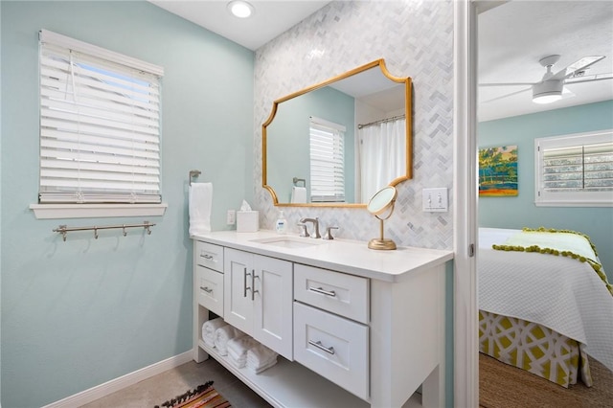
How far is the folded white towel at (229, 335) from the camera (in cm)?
184.5
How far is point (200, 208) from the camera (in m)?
2.018
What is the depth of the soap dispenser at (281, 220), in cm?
209.0
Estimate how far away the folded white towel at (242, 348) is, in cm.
174.0
